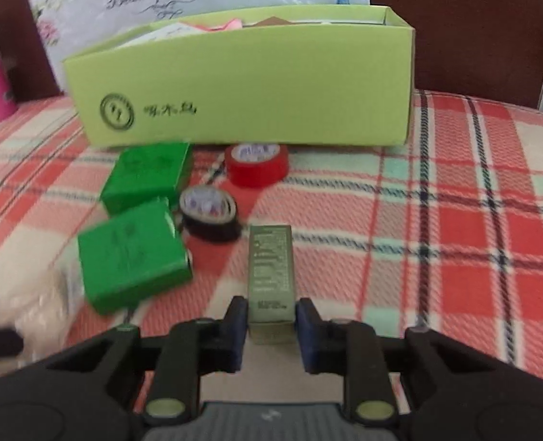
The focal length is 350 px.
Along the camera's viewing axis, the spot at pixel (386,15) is 12.0 inches out.
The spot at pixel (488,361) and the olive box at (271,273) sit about 3.7 inches from each other.
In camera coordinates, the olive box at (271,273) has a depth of 5.7 inches.
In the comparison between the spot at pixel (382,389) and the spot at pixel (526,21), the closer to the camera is the spot at pixel (382,389).
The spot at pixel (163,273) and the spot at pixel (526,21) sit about 16.1 inches from each other.
